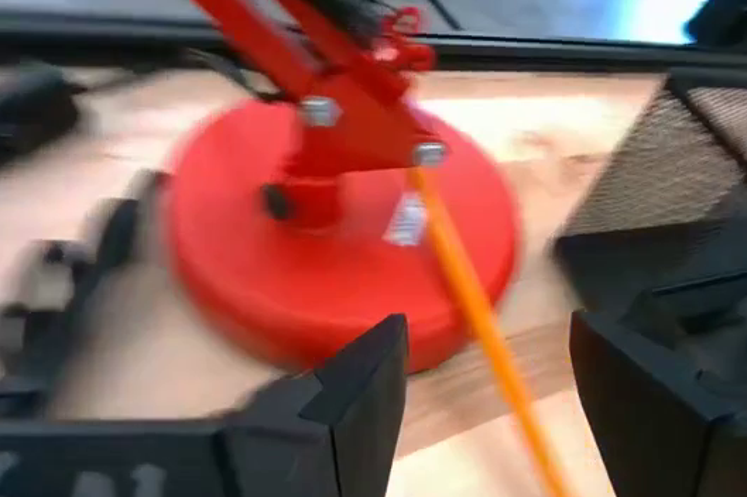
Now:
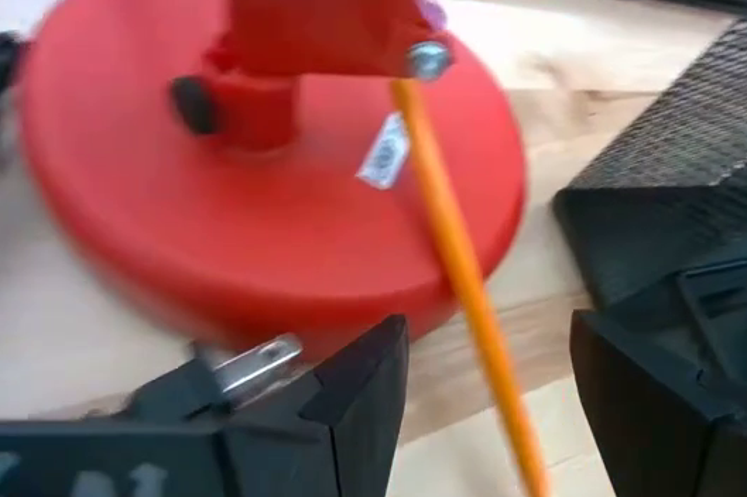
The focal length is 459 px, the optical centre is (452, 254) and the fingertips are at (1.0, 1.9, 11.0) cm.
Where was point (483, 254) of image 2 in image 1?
[488, 289]
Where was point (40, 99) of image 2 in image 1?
[178, 210]
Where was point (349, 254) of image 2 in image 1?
[385, 295]
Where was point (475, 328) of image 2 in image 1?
[486, 347]
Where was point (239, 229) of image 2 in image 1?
[307, 282]
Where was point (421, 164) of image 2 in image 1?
[433, 225]
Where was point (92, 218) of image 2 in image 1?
[212, 282]
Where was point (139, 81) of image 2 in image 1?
[237, 190]
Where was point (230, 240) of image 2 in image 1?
[301, 290]
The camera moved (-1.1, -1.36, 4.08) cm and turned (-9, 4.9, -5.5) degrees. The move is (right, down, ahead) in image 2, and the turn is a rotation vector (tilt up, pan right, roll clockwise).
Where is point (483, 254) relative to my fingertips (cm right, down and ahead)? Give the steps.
Match in image 1: (488, 289)
Lens distortion: small
Without the rotation = (488, 289) rotated by (9, -4.9, 5.5) degrees = (449, 218)
Disparity in y = 218 − 254 = -36 px
Pixels from centre = 218 − 254 = -36 px
Depth = (focal length × move down − pixels from centre × move ahead) ÷ disparity = (459 × (-1.36) − (-36) × 4.08) ÷ (-36) = (-624.24 − (-146.88)) ÷ (-36) = -477.36 ÷ (-36) = 13.3 cm
Right of the camera = (x − centre x) × depth ÷ focal length = (483 − 452) × 13.3 ÷ 459 = 0.9 cm
Down from the camera = (y − centre y) × depth ÷ focal length = (254 − 254) × 13.3 ÷ 459 = 0.0 cm
Offset = (right, down, depth) − fingertips = (0.9, 0.0, 13.3) − (1.0, 1.9, 11.0) = (-0.1, -1.9, 2.3) cm
Between the fingers? no
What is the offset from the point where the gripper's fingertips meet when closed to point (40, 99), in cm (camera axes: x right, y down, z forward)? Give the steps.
Match in image 1: (178, 210)
Lens distortion: small
Without the rotation = (178, 210) rotated by (9, -4.9, 5.5) degrees = (121, 100)
Disparity in x = 121 − 40 = 81 px
Pixels from centre = 121 − 452 = -331 px
Depth = (focal length × move right − pixels from centre × move ahead) ÷ disparity = (459 × (-1.1) − (-331) × 4.08) ÷ 81 = (-504.9 − (-1350.48)) ÷ 81 = 845.58 ÷ 81 = 10.4 cm
Right of the camera ≈ -9.5 cm
Down from the camera ≈ -3.6 cm
Offset = (right, down, depth) − fingertips = (-9.5, -3.6, 10.4) − (1.0, 1.9, 11.0) = (-10.5, -5.5, -0.6) cm
Between the fingers? no
